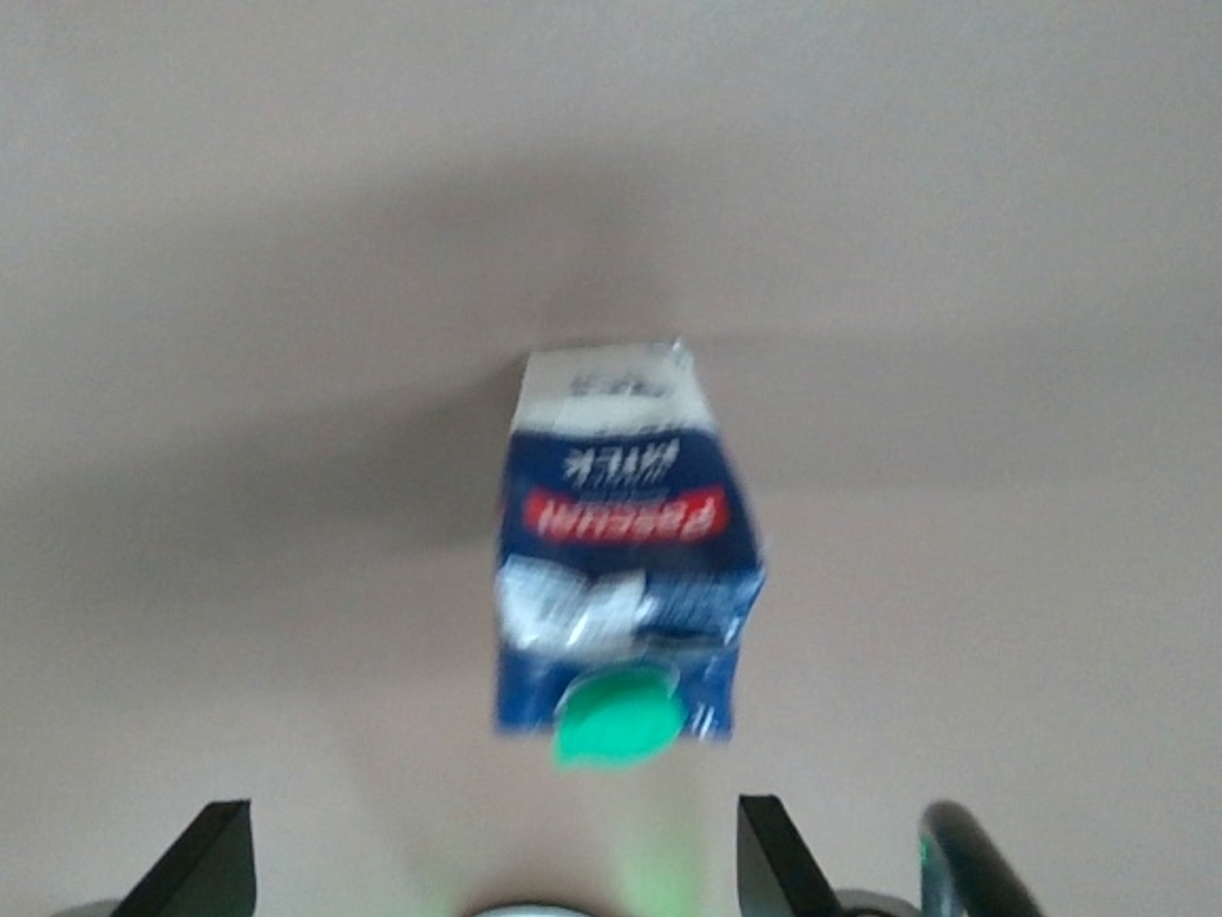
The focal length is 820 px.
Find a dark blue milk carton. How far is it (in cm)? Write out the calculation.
Location: (632, 572)
Endpoints: (500, 552), (759, 552)
Size in the image = 759 - 500 = 259 px
Real size ≈ 6.7 cm
Distance from the camera = focal length * real size / size in the image = 820 * 6.7 / 259 = 21.2 cm
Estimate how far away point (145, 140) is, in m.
0.342
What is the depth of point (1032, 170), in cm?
32.9
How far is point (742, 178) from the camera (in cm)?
33.8
